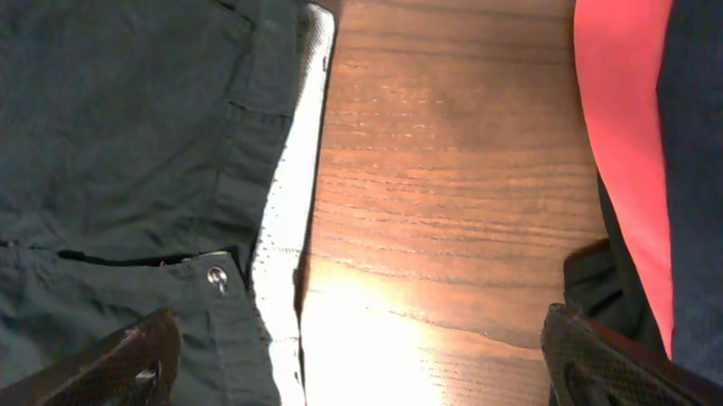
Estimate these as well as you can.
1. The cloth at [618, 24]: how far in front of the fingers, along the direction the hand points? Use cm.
About 15.3 centimetres along the axis.
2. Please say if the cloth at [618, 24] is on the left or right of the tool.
Should be right.
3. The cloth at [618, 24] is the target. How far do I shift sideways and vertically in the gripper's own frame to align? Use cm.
Shift 14.3 centimetres to the right and 7.7 centimetres up.
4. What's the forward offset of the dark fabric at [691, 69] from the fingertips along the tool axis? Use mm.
Roughly 129 millimetres ahead of the tips.
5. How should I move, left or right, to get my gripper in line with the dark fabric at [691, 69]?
That's right.
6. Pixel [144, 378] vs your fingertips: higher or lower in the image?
In the image, pixel [144, 378] appears lower than the fingertips.
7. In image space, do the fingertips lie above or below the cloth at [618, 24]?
The fingertips appear below the cloth at [618, 24] in the photo.
